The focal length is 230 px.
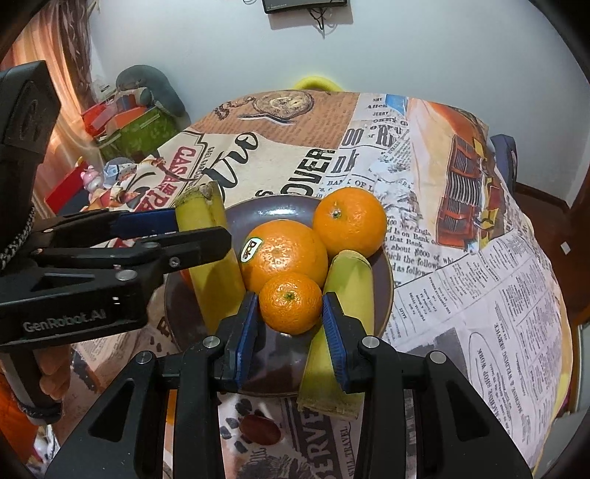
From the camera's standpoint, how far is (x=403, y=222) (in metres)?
0.214

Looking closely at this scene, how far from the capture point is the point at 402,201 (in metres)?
0.231

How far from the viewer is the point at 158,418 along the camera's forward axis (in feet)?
0.154

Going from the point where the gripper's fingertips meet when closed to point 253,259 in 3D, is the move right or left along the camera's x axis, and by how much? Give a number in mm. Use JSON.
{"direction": "left", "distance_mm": 24}

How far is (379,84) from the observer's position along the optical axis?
88.0cm

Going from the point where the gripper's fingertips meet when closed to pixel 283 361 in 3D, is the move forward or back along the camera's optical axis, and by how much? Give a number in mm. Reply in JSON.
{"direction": "forward", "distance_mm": 19}

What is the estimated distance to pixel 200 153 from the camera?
0.380 meters

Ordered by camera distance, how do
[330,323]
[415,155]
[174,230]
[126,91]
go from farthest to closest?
[126,91] → [415,155] → [174,230] → [330,323]

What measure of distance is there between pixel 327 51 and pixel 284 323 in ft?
4.064

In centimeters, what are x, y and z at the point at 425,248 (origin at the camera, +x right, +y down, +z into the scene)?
(13.1, 0.4, 19.0)

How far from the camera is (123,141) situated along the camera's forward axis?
100.1 centimetres

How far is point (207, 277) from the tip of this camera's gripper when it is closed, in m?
0.053

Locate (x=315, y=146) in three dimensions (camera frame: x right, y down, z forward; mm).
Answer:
(43, -157, 341)

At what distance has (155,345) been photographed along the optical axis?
16.7 cm

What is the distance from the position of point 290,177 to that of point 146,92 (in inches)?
56.24

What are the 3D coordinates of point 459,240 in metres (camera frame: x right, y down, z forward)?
(0.176, -0.004, 0.187)

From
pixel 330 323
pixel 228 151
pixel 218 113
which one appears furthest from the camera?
pixel 218 113

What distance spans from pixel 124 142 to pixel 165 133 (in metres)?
0.323

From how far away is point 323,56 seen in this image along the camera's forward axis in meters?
0.844

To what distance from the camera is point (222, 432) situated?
116 millimetres

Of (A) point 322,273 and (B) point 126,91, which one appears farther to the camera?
(B) point 126,91

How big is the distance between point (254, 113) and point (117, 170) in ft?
1.553

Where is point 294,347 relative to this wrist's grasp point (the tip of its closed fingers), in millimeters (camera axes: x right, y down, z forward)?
(3, 38, 25)

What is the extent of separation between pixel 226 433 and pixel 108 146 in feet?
5.428

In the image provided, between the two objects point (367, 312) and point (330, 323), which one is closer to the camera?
point (330, 323)

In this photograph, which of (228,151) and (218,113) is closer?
(228,151)

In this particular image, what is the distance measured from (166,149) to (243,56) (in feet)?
3.312
